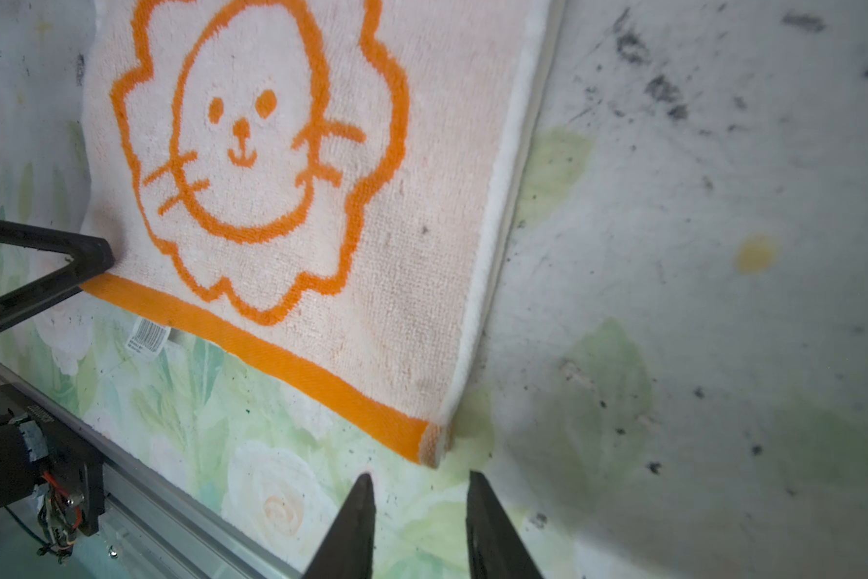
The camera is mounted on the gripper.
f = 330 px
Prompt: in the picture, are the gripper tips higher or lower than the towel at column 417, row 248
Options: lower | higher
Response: lower

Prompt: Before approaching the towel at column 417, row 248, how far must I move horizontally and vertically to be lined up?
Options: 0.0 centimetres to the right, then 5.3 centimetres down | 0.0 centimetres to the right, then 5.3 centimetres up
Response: 0.0 centimetres to the right, then 5.3 centimetres up

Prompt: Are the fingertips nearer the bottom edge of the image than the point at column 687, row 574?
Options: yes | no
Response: no

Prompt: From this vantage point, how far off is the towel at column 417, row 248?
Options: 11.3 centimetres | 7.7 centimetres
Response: 11.3 centimetres

